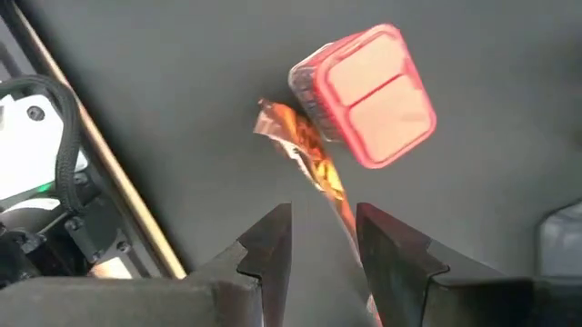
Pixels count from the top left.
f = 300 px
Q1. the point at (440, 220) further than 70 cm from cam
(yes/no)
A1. No.

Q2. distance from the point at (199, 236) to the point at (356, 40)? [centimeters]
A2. 18.6

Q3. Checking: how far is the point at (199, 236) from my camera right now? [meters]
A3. 0.239

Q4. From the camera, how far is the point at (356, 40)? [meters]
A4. 0.139

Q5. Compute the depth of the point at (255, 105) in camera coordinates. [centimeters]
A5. 21.7

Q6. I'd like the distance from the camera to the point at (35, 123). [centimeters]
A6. 17.1

